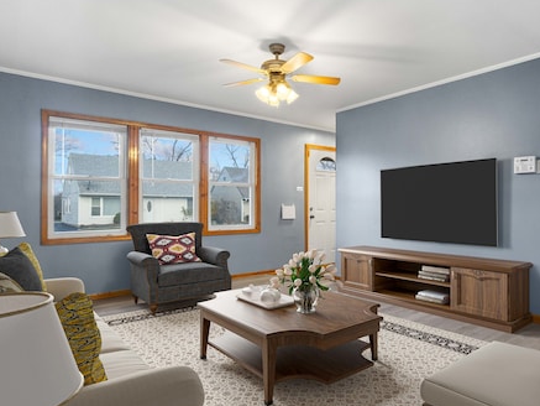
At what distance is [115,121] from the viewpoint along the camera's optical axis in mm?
5016

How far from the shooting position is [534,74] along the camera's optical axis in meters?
3.40

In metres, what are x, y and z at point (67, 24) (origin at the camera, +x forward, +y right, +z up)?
(3.28, -1.56, 1.39)

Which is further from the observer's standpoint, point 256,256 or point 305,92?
point 256,256

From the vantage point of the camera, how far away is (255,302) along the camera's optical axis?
2.84 metres

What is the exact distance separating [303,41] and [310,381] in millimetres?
2663

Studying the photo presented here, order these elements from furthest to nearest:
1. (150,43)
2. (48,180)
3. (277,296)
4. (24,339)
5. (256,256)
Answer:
(256,256) → (48,180) → (150,43) → (277,296) → (24,339)

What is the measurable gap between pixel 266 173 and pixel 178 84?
6.63 feet

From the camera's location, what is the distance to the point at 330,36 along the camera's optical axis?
3212 mm

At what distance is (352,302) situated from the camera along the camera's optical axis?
283 cm

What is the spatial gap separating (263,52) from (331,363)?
271cm

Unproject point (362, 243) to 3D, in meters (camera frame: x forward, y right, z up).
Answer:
(5.24, 1.29, -0.55)

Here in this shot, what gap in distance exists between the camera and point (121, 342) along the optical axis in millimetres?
2228

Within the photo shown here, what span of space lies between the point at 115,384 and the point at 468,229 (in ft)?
12.2

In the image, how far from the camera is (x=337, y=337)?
2.28m

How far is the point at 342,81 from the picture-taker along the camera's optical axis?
434 cm

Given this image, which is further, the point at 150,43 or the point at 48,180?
the point at 48,180

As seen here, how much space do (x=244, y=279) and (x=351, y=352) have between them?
132 inches

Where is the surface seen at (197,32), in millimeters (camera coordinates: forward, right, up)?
(3288, -574, 1382)

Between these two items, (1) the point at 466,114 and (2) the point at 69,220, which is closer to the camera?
(1) the point at 466,114

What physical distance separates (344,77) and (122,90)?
2.71 m

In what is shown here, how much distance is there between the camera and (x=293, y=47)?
3.47 meters

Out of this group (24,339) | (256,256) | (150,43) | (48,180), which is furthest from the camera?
(256,256)
